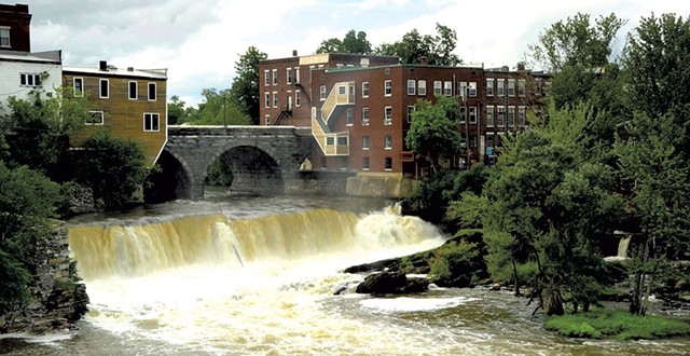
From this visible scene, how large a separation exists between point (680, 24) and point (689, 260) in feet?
44.7

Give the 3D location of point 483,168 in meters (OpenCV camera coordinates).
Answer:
(10.15, -0.67, 63.66)

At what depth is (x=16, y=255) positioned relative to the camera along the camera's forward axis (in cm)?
3556

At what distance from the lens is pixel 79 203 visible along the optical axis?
59.8 metres

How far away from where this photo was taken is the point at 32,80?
60.0 metres

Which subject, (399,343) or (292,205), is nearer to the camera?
(399,343)

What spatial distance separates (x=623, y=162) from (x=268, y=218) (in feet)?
87.4

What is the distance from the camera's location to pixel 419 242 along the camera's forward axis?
6272 centimetres

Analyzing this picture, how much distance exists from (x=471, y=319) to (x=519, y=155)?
7.75 meters

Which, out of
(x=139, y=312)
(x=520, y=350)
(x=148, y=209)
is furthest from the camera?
(x=148, y=209)

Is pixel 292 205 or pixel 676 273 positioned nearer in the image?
pixel 676 273

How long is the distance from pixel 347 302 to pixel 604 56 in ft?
111

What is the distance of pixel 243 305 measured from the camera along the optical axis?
42.5 meters

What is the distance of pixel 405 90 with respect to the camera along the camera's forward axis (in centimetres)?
7906

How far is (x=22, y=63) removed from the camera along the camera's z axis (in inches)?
2338

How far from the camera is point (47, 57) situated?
62500mm

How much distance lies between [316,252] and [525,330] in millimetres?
23110

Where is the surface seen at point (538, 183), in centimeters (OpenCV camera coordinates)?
(817, 25, 3666)

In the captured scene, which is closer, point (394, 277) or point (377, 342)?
point (377, 342)

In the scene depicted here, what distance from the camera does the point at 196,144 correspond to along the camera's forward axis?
77.1 metres

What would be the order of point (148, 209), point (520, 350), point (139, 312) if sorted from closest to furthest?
point (520, 350)
point (139, 312)
point (148, 209)

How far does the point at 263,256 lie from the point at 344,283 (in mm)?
8789

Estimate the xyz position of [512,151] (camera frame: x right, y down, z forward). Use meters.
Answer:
(7.79, -1.23, 40.38)
